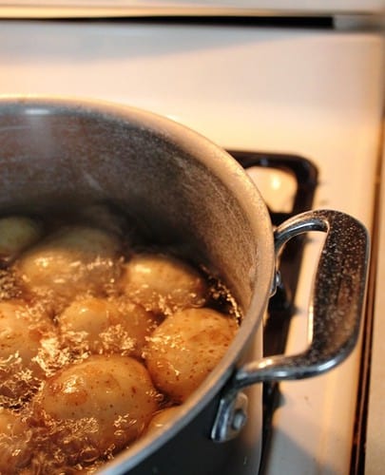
1. In the real world, how long is the pot handle at (323, 313)?
107 mm
2. Do you know how wide the white potato at (99, 404) is?
60 mm
3. Find the distance between the black burner grate at (286, 267) and the camera.
628 mm
4. Along the viewing direction, how far away is the white potato at (99, 404)?
506 mm
5. Looking at this photo, what's the depth of the pot handle at (323, 313)?
424 mm
